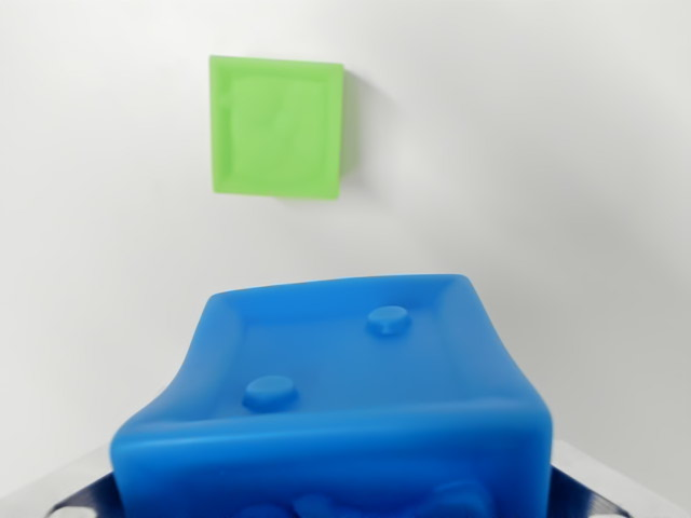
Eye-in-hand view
green cube in frame = yep
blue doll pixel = no blue doll in view
the spot at (659,228) depth = 28.9 centimetres
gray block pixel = no gray block visible
